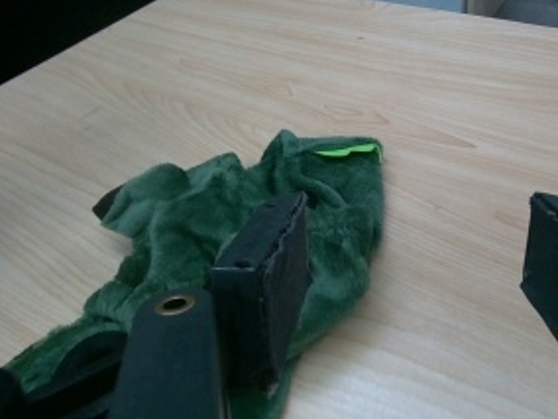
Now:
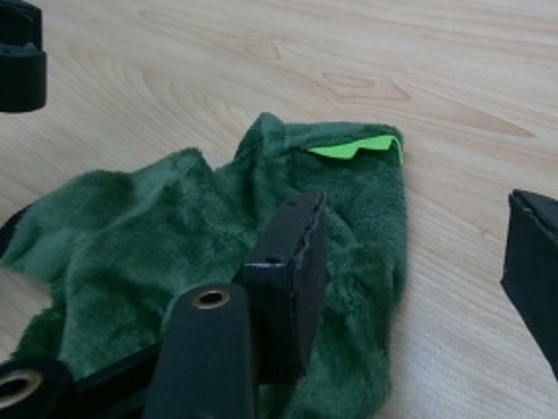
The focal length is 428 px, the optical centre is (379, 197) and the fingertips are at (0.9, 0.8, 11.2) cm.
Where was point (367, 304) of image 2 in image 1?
[353, 237]
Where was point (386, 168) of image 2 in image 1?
[369, 164]
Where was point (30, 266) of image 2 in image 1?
[122, 225]
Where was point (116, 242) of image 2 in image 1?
[184, 208]
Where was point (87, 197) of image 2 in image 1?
[162, 179]
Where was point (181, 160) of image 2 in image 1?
[224, 160]
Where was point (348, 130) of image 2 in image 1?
[344, 140]
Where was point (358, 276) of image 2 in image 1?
[350, 222]
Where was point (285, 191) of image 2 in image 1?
[299, 179]
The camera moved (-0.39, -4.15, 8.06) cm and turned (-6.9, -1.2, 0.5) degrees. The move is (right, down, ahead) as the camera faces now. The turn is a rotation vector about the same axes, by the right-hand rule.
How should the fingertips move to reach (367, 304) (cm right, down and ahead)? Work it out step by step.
Same point in image 1: (353, 237)
Lens distortion: small
Corrected for the turn = (353, 237) rotated by (6.9, 1.2, -0.5) degrees = (362, 186)
Disparity in y = 186 - 304 = -118 px
Pixels from centre = 186 - 197 = -11 px
Depth = (focal length · move down - pixels from centre · move ahead) / disparity = (428 · (-4.15) - (-11) · 8.06) / (-118) = (-1776.2 - (-88.66)) / (-118) = -1687.54 / (-118) = 14.3 cm
Right of the camera = (x - centre x) · depth / focal length = (367 - 379) · 14.3 / 428 = -0.4 cm
Down from the camera = (y - centre y) · depth / focal length = (304 - 197) · 14.3 / 428 = 3.6 cm
From the fingertips = (right, down, depth) - fingertips = (-0.4, 3.6, 14.3) - (0.9, 0.8, 11.2) = (-1.3, 2.8, 3.1) cm
Between the fingers? no
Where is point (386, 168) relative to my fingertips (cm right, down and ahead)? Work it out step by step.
Same point in image 1: (369, 164)
Lens distortion: small
Corrected for the turn = (369, 164) rotated by (6.9, 1.2, -0.5) degrees = (377, 111)
Disparity in y = 111 - 168 = -57 px
Pixels from centre = 111 - 197 = -86 px
Depth = (focal length · move down - pixels from centre · move ahead) / disparity = (428 · (-4.15) - (-86) · 8.06) / (-57) = (-1776.2 - (-693.16)) / (-57) = -1083.04 / (-57) = 19.0 cm
Right of the camera = (x - centre x) · depth / focal length = (386 - 379) · 19.0 / 428 = 0.3 cm
Down from the camera = (y - centre y) · depth / focal length = (168 - 197) · 19.0 / 428 = -1.3 cm
From the fingertips = (right, down, depth) - fingertips = (0.3, -1.3, 19.0) - (0.9, 0.8, 11.2) = (-0.6, -2.1, 7.8) cm
Between the fingers? no
